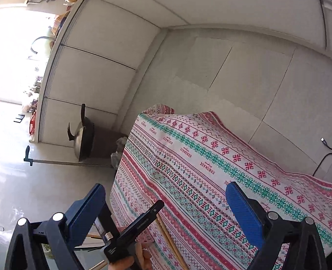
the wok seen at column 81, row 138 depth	0.866 meters
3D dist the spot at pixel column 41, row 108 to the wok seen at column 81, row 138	0.459 meters
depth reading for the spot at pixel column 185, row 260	0.267 meters
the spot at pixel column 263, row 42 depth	0.449 meters
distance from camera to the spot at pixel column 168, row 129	0.410 meters
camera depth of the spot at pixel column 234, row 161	0.249 meters
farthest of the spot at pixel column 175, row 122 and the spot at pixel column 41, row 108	the spot at pixel column 41, row 108
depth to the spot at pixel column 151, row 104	1.009 meters
